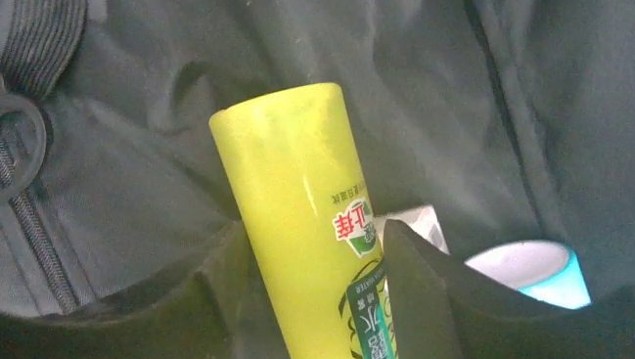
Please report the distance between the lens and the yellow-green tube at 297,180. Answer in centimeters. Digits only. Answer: 12.3
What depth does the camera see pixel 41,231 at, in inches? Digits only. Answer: 5.9
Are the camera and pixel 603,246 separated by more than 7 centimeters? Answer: yep
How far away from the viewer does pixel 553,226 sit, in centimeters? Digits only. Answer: 15.9
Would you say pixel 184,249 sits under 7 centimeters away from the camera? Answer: nope
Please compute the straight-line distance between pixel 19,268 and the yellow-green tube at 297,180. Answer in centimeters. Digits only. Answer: 10.8
